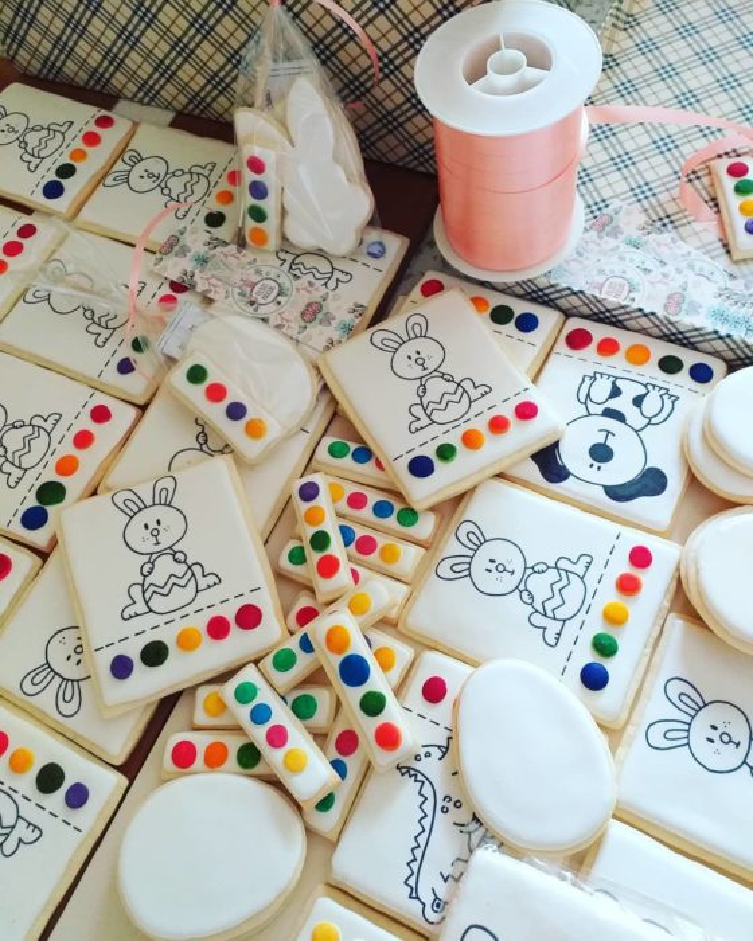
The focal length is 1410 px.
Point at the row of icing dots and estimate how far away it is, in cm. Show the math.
Pixel: (186, 640)
Edges: (110, 671), (261, 610)
Apparent size = sqrt((261 - 110)**2 + (671 - 610)**2) = 163 px
Real size ~ 6.5 cm
Distance = focal length * real size / apparent size = 1410 * 6.5 / 163 = 56.2 cm
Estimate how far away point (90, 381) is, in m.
0.641
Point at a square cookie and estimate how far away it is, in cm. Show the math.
Pixel: (413, 813)
Edges: (394, 916), (443, 655)
Apparent size = sqrt((443 - 394)**2 + (916 - 655)**2) = 266 px
Real size ~ 9.9 cm
Distance = focal length * real size / apparent size = 1410 * 9.9 / 266 = 52.5 cm
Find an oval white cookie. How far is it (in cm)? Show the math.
Pixel: (533, 758)
Edges: (484, 664), (580, 848)
Apparent size = sqrt((580 - 484)**2 + (848 - 664)**2) = 208 px
Real size ~ 7.7 cm
Distance = focal length * real size / apparent size = 1410 * 7.7 / 208 = 52.2 cm
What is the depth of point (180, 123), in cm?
72.3
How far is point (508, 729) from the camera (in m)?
0.526
